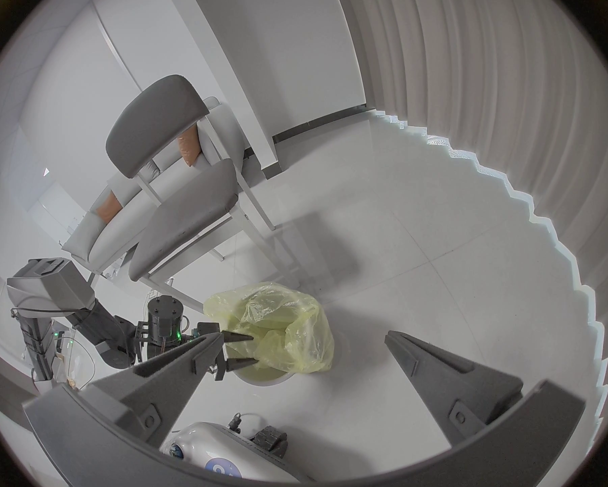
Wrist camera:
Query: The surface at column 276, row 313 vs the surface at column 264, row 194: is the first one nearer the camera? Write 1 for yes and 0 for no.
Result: 1
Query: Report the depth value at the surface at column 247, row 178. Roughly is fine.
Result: approx. 1.42m
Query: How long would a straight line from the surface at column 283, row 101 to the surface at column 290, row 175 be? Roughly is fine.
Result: approx. 0.94m
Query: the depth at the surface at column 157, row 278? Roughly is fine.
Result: approx. 0.39m
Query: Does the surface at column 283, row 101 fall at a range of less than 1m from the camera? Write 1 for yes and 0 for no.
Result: 0
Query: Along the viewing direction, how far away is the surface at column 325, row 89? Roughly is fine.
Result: approx. 1.40m
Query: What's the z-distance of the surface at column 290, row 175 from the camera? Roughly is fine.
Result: approx. 1.20m
